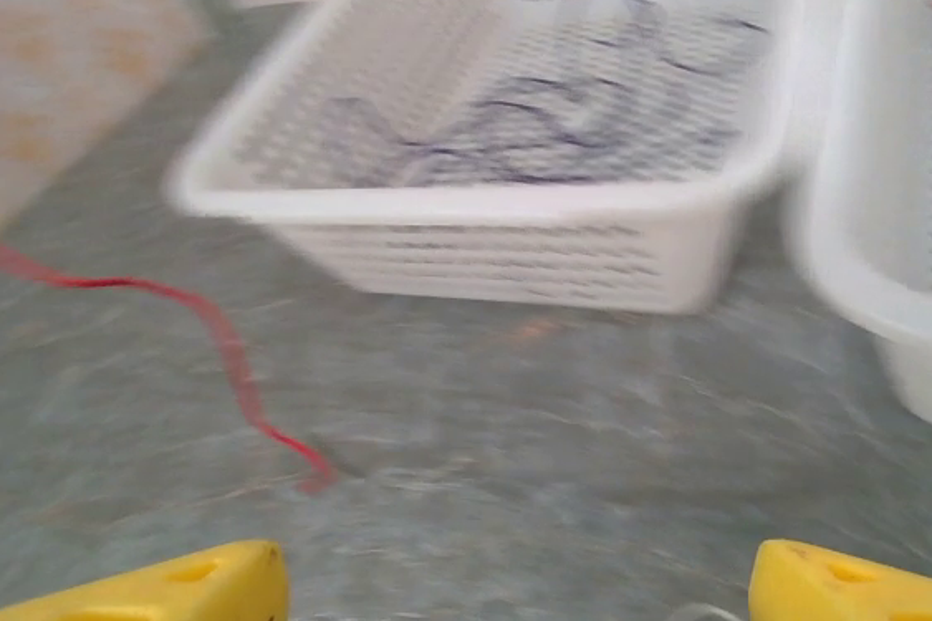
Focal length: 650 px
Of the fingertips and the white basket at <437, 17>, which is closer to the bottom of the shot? the fingertips
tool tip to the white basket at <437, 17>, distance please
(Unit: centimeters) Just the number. 41.9
